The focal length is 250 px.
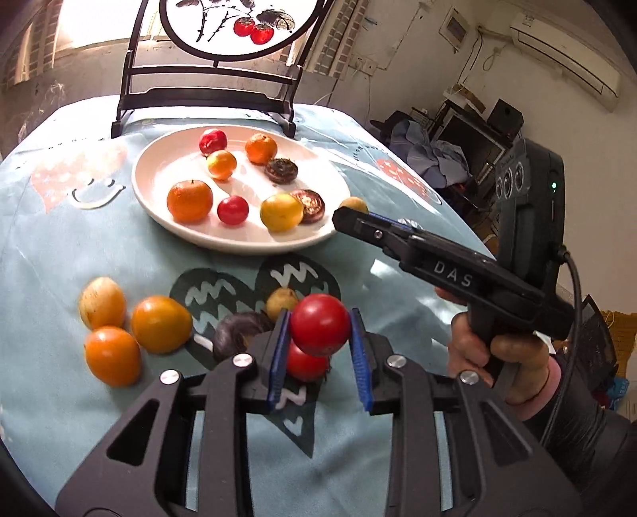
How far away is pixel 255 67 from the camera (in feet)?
2.692

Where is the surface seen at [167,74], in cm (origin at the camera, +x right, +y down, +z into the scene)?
(-61.0, -72.0, 64.6)

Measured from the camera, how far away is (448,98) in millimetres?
1139

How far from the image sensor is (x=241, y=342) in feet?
0.463

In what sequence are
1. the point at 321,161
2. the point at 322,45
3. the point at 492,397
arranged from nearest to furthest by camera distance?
the point at 492,397 < the point at 321,161 < the point at 322,45

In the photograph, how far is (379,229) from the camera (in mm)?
151

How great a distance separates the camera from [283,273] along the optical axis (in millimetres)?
213

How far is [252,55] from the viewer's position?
331 mm

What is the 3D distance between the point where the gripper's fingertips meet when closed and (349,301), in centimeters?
9.5

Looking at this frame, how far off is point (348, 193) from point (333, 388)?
21.4 centimetres

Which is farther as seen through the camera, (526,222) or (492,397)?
(526,222)

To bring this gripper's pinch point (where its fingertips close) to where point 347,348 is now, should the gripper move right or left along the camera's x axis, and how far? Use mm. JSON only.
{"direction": "right", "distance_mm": 24}

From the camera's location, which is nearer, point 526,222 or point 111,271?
point 526,222

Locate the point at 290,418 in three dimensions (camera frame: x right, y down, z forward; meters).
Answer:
(-0.019, 0.110, 0.134)

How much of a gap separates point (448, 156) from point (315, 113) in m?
0.879

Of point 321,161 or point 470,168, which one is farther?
point 470,168

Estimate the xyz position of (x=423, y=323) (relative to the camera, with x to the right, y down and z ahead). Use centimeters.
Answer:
(10.8, 7.5, 23.0)

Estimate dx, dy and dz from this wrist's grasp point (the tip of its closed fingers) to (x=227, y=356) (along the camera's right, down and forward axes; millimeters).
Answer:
(-54, 28, -1)

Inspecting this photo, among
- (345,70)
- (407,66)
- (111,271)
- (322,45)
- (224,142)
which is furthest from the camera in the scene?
(407,66)

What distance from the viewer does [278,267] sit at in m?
0.215

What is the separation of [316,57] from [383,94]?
60.4 centimetres

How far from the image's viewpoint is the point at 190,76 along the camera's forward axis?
27.88 inches

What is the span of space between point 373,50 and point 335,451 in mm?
1487

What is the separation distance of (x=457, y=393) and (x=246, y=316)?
13.4 cm

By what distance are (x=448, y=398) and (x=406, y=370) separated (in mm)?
18

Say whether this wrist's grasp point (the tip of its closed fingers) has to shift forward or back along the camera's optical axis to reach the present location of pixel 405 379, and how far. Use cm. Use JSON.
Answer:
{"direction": "back", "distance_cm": 6.4}

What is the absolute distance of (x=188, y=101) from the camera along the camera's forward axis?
0.352 metres
